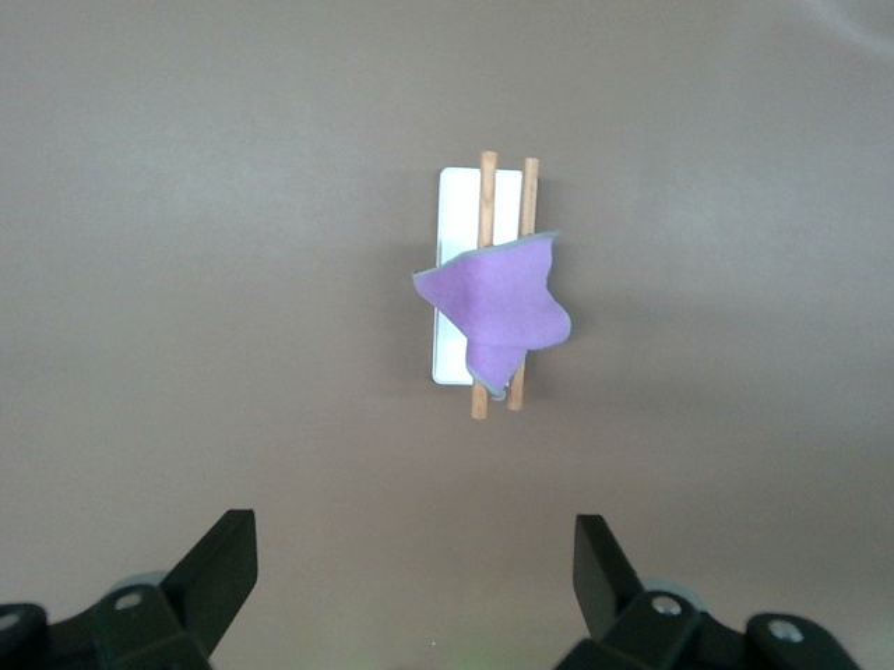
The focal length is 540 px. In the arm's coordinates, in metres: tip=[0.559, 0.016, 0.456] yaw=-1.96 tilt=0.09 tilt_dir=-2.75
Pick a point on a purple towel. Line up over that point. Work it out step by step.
Purple towel: pixel (492, 292)
Where the gripper would land: (417, 335)
Gap right in the image ≈ 0.069 m
Gap up in the image ≈ 0.055 m
Image right, in the arm's axes = (cos(yaw), sin(yaw)) = (cos(-1.96), sin(-1.96)) = (-0.379, -0.925)
Image up, in the arm's axes = (-sin(yaw), cos(yaw)) = (0.925, -0.379)
Move = gap right × image right + gap up × image up = 0.069 × (-0.379, -0.925) + 0.055 × (0.925, -0.379) = (0.025, -0.085) m
New position = tip + move = (0.559, 0.016) + (0.025, -0.085) = (0.584, -0.069) m
Distance to move = √(0.025² + (-0.085)²) = 0.089 m
Already lined up (within 0.02 m)? 0.089 ≥ 0.02, so no
